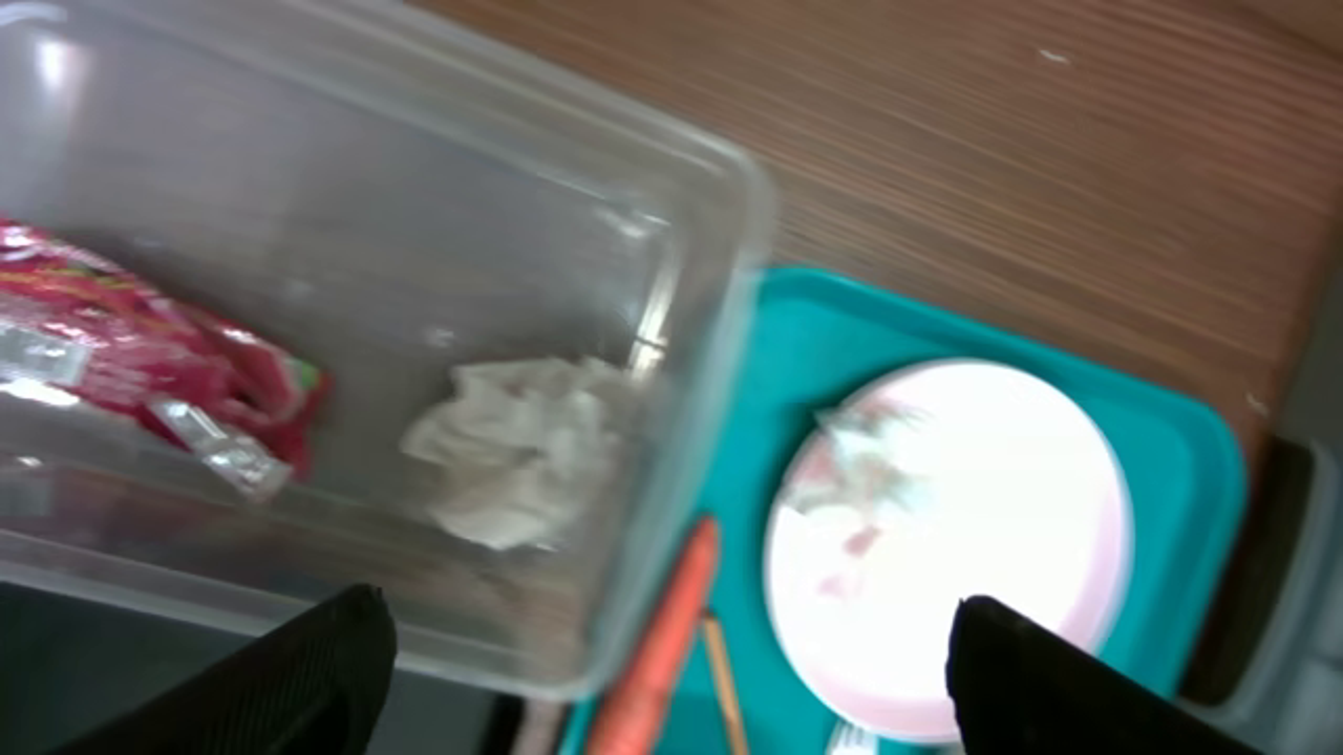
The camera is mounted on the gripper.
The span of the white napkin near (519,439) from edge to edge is 87 mm.
